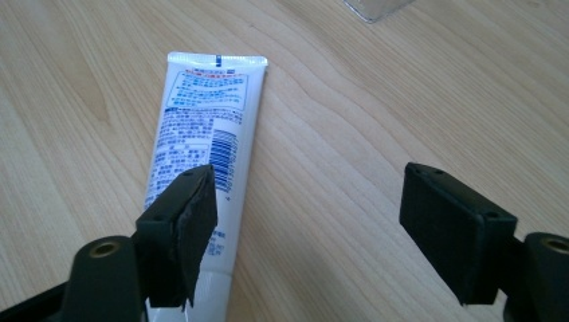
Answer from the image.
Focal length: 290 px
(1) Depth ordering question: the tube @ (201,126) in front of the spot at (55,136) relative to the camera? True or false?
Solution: True.
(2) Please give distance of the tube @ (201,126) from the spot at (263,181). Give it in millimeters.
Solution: 44 mm.
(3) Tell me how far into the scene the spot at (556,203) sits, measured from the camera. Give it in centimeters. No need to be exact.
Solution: 16 cm.
